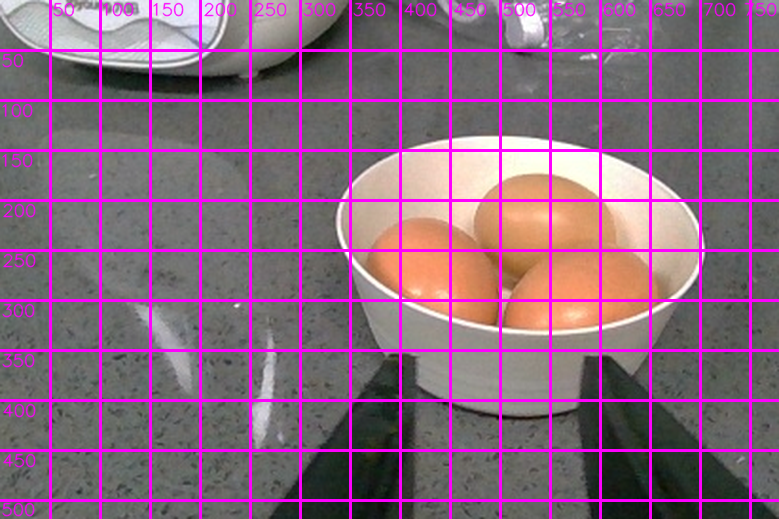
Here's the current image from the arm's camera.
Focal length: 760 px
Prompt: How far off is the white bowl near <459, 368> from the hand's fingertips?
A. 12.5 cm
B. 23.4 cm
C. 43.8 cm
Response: A

